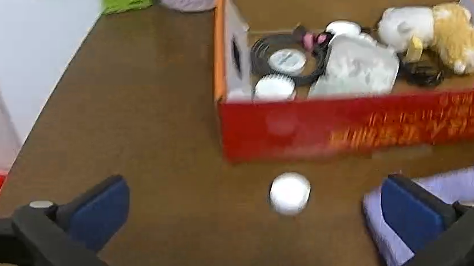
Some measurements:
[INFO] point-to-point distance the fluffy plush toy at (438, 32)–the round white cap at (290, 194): 0.273 m
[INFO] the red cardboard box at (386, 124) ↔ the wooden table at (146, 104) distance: 0.239 m
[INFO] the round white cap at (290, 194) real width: 0.032 m
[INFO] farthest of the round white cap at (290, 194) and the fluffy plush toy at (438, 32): the fluffy plush toy
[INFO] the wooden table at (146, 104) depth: 0.430 m
